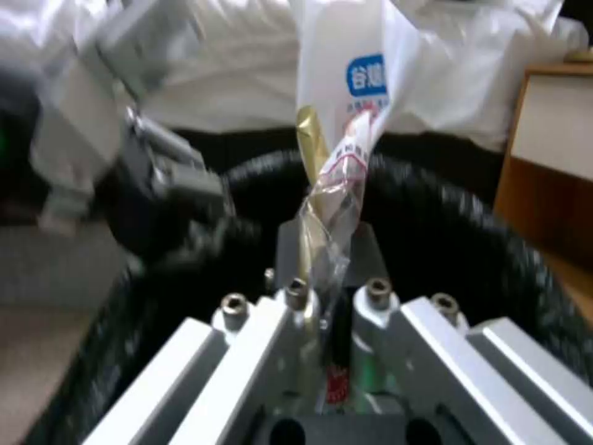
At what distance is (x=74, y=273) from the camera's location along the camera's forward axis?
58.3 cm

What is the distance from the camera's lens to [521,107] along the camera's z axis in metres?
0.680

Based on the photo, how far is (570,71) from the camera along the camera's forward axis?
22.90 inches

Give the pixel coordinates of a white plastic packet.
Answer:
(346,123)

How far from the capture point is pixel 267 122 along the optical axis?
0.543 metres

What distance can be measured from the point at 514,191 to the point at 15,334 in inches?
45.20

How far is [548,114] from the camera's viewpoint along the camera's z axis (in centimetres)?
62.8

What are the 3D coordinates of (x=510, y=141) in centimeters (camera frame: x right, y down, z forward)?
(51.1, -14.5, 71.2)

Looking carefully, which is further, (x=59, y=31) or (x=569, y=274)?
(x=569, y=274)

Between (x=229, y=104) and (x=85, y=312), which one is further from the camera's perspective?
(x=85, y=312)

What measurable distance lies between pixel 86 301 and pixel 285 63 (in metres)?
0.533

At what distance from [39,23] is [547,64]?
0.895 meters

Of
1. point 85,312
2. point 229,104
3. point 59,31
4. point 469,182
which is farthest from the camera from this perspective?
point 469,182

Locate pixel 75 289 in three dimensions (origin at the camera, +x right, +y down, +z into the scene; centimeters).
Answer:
(-44.8, 10.2, 60.2)

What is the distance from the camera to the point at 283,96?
1.741ft

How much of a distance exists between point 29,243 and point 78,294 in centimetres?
11.1

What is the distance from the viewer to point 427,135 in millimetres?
671

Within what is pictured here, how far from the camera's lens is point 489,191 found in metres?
0.795
